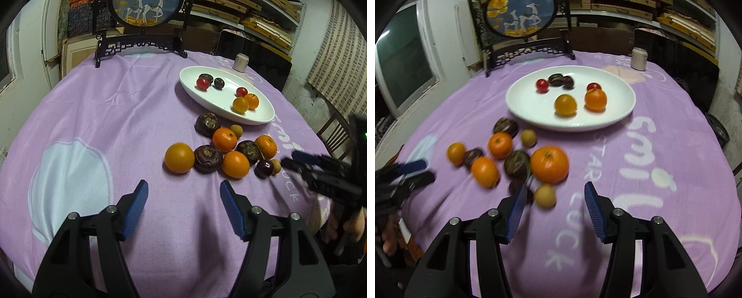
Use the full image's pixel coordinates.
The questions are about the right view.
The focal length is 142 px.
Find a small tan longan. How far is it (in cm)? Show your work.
Position in the image: (545, 196)
Opposite edges: (542, 184), (547, 209)
Size in the image = √((547 - 542)² + (209 - 184)²) = 25 px
Physical size ≈ 2.6 cm
Distance from the camera = focal length · physical size / size in the image = 142 · 2.6 / 25 = 14.8 cm
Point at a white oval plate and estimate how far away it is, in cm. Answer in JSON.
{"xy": [531, 108], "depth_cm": 25.9}
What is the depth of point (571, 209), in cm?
14.3
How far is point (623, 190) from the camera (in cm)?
14.8
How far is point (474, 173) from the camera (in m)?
0.156
